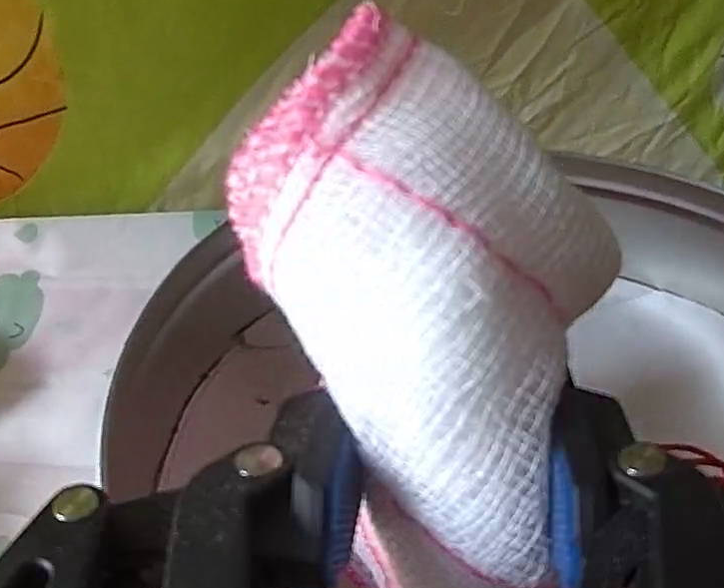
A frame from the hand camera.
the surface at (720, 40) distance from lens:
30 centimeters
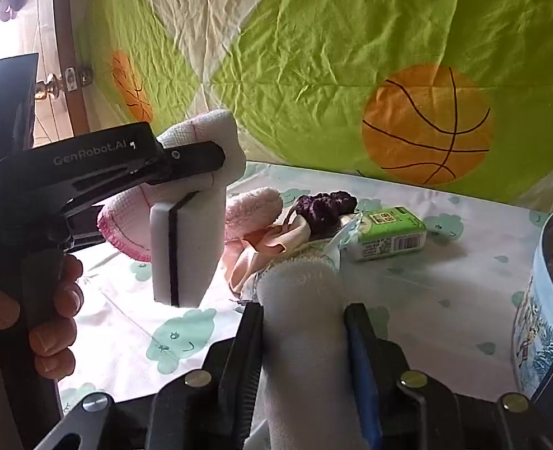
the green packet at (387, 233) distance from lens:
28 centimeters
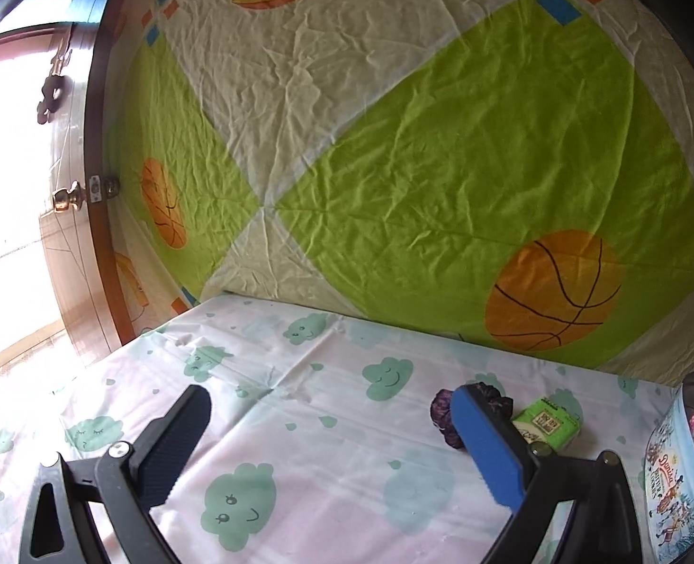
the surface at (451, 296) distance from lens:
27 centimeters
